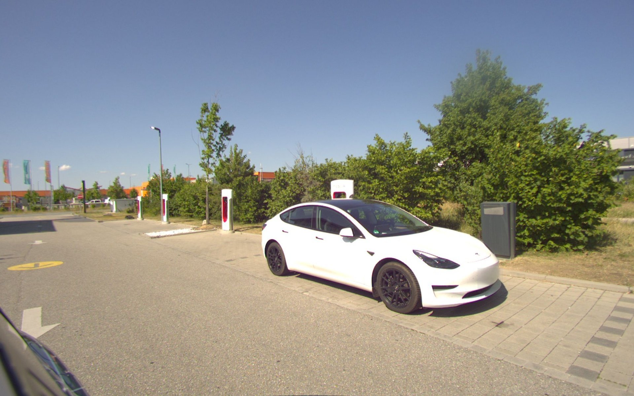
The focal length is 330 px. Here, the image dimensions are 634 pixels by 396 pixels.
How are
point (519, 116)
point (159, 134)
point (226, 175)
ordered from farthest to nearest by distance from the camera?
point (226, 175)
point (159, 134)
point (519, 116)

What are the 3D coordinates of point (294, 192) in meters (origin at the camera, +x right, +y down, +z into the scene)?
(-0.75, -0.18, 13.98)

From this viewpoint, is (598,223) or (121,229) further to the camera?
(121,229)

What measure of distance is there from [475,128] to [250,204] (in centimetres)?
1078

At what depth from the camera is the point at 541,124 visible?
31.6 feet

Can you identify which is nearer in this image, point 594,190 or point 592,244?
point 594,190

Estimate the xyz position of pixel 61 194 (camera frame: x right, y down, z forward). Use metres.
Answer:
(-52.30, -0.39, 68.88)

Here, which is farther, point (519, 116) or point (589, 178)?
point (519, 116)

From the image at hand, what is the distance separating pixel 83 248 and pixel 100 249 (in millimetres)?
980

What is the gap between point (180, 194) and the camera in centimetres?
2504

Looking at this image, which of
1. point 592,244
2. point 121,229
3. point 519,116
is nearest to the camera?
point 592,244

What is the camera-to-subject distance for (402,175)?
9.13 meters

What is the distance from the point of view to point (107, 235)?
15597 millimetres

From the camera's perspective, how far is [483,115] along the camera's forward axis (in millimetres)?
10792

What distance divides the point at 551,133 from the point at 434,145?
398cm

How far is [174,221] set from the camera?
2341 cm

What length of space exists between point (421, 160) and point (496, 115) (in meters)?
2.53

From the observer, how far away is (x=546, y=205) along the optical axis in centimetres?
681

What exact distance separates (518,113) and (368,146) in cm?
439

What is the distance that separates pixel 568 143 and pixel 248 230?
11258 millimetres

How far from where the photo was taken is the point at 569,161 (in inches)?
274

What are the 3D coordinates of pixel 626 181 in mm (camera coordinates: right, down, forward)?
(6301, -299, 6592)

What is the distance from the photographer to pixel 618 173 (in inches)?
263
